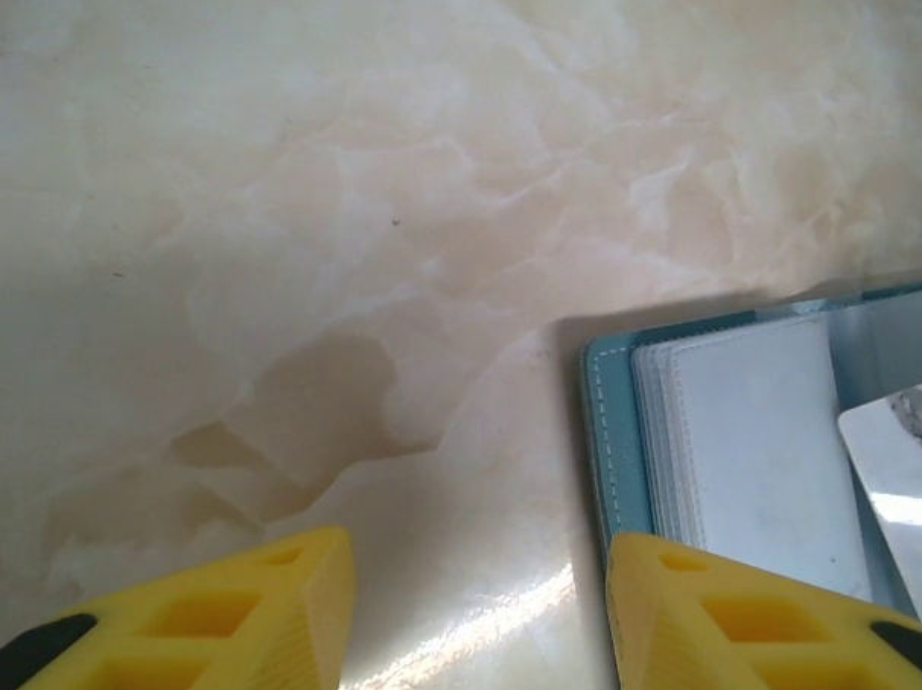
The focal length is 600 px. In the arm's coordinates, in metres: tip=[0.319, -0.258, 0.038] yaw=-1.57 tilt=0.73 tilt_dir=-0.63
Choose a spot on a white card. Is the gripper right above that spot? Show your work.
White card: at (921, 496)
Where the gripper would land: (424, 531)
Gap right in the image: about 0.123 m
Gap up in the image: about 0.002 m
Image right, in the arm's axes = (cos(yaw), sin(yaw)) = (cos(-1.57), sin(-1.57)) = (0.001, -1.000)
Image up, in the arm's axes = (-sin(yaw), cos(yaw)) = (1.000, 0.001)
Move = gap right * image right + gap up * image up = 0.123 * (0.001, -1.000) + 0.002 * (1.000, 0.001) = (0.002, -0.123) m
Goal = tip + move = (0.319, -0.258) + (0.002, -0.123) = (0.321, -0.381) m
Distance to move = sqrt(0.002^2 + (-0.123)^2) = 0.123 m
Lined up (within 0.02 m)? 0.123 >= 0.02, so no
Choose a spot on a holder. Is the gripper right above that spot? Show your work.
Holder: at (732, 427)
Where the gripper would land: (424, 531)
Gap right in the image: about 0.067 m
Gap up in the image: about 0.020 m
Image right, in the arm's axes = (cos(yaw), sin(yaw)) = (cos(-1.57), sin(-1.57)) = (0.001, -1.000)
Image up, in the arm's axes = (-sin(yaw), cos(yaw)) = (1.000, 0.001)
Move = gap right * image right + gap up * image up = 0.067 * (0.001, -1.000) + 0.020 * (1.000, 0.001) = (0.020, -0.067) m
Goal = tip + move = (0.319, -0.258) + (0.020, -0.067) = (0.339, -0.325) m
Distance to move = sqrt(0.020^2 + (-0.067)^2) = 0.070 m
Lined up (within 0.02 m)? 0.070 >= 0.02, so no
